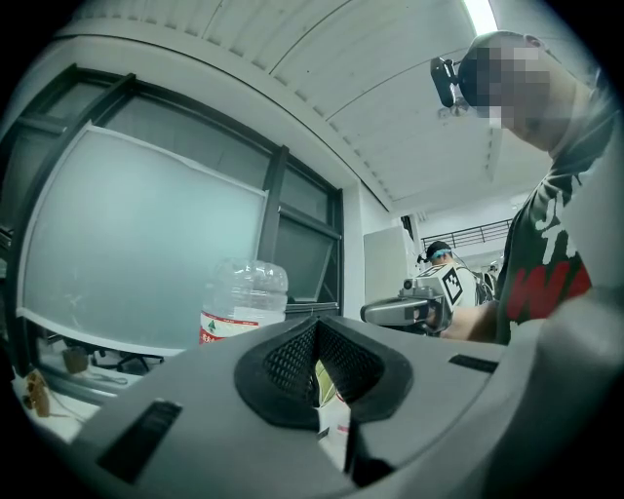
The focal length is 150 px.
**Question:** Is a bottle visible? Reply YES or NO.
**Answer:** YES.

